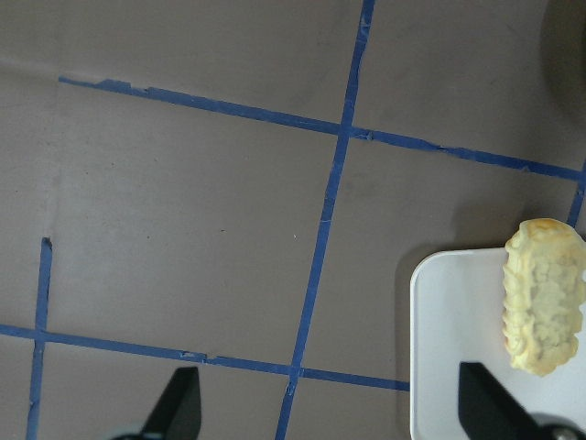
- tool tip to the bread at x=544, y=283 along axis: 0.207 meters
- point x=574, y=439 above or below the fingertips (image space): below
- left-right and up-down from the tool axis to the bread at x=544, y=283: right 0.203 meters and down 0.020 meters
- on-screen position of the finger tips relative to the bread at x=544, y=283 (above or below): below
